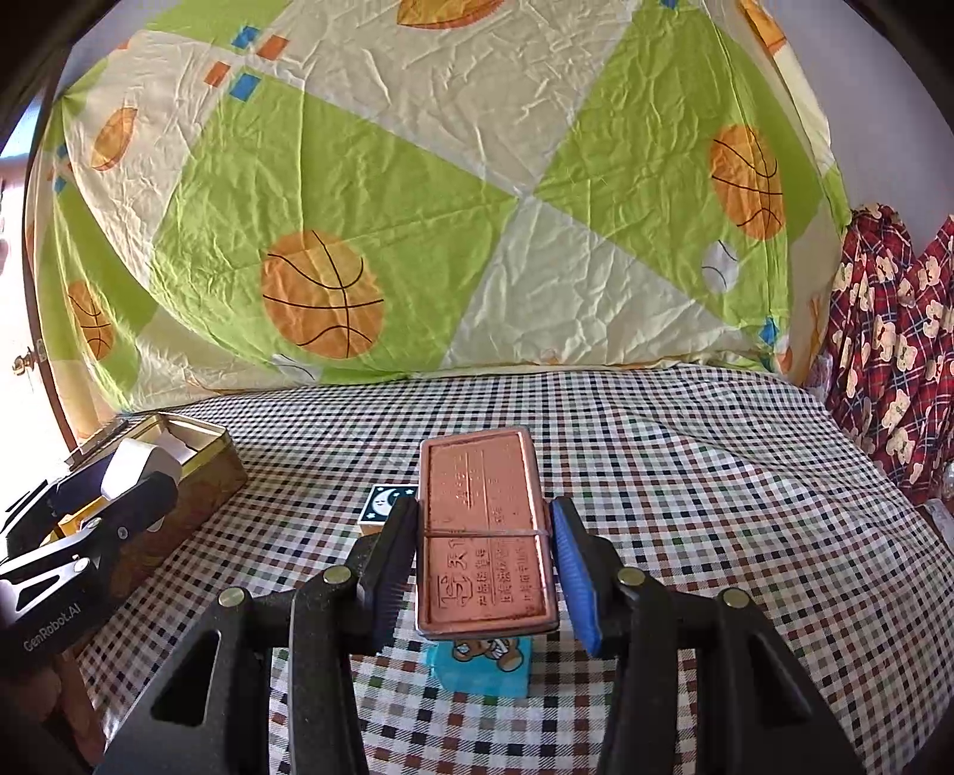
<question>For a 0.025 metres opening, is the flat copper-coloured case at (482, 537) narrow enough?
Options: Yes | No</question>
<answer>No</answer>
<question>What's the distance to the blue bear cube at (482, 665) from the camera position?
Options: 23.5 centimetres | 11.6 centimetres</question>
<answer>11.6 centimetres</answer>
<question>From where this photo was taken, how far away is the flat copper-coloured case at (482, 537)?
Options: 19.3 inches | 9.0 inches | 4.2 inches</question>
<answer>4.2 inches</answer>
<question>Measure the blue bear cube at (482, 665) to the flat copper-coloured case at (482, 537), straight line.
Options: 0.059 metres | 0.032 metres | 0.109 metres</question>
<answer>0.059 metres</answer>
